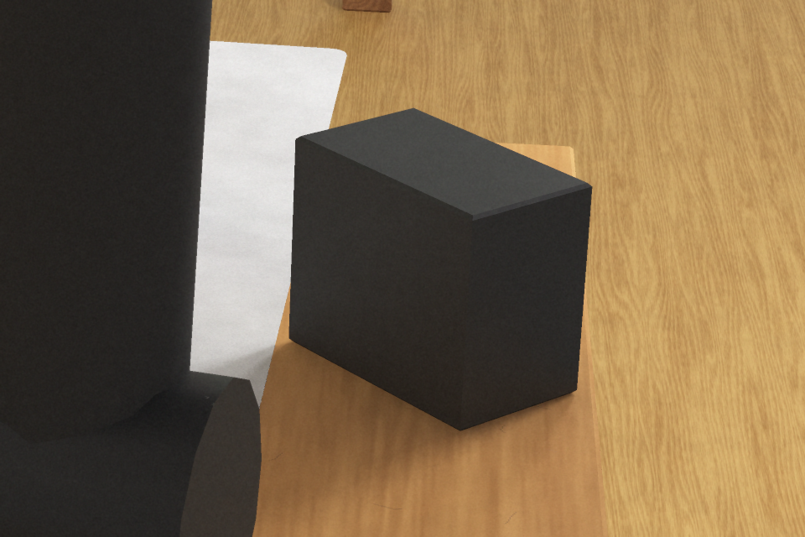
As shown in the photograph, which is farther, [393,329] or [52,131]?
[393,329]

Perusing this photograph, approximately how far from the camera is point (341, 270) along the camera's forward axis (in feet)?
3.873

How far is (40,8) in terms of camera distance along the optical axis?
0.706 meters

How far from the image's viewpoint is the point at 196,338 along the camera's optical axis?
1216 mm

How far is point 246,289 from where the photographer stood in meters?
1.264

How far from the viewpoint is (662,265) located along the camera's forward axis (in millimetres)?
3793

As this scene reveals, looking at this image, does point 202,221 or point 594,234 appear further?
point 594,234

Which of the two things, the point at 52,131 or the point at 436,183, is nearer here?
the point at 52,131

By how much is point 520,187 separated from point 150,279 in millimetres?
429

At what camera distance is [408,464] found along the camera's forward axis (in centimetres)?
112.0

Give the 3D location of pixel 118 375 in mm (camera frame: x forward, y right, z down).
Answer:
(731, -70, 26)

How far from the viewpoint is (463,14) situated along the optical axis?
4719 millimetres

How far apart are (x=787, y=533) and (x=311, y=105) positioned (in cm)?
174.3

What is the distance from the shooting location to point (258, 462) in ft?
2.588

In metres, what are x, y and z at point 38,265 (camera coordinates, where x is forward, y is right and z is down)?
(0.721, -0.089, -0.001)

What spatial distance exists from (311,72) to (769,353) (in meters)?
2.092

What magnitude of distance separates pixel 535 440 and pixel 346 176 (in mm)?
127
